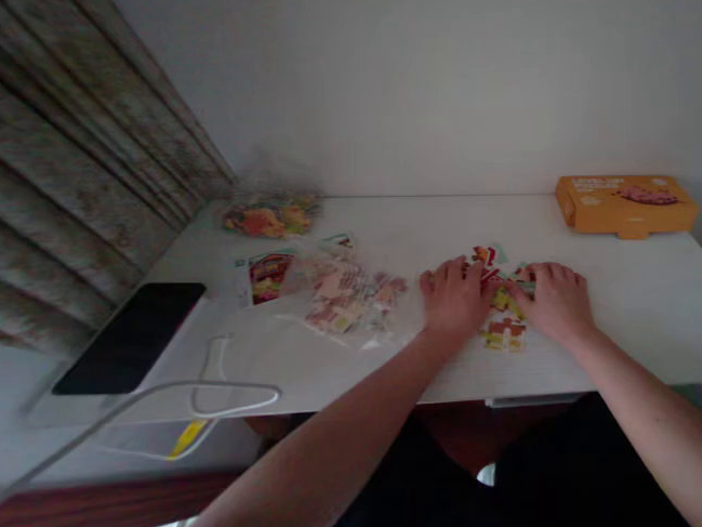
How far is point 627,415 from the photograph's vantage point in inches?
11.56

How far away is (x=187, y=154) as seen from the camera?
0.64m

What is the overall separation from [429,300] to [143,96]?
1.691 ft

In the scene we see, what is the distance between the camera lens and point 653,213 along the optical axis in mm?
439

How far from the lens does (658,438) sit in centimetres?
26.5

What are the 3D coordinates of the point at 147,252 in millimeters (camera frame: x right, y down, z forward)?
(-289, -31, 670)

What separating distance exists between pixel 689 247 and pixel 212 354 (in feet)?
2.36

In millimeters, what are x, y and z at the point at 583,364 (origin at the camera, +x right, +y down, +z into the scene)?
(258, 161, 349)

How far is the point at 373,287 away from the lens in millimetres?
524

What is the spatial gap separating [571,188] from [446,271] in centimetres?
30.8

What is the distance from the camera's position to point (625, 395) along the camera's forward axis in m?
0.30

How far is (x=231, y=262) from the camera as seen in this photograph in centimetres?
64.7

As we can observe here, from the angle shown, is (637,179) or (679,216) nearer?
(679,216)

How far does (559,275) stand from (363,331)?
0.915ft

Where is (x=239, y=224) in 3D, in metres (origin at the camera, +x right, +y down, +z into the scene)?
(-0.176, -0.092, 0.678)

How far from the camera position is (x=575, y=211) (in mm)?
482

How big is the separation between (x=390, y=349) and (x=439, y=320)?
70mm

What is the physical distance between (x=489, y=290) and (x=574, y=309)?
12.2 centimetres

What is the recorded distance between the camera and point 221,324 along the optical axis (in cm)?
54.3
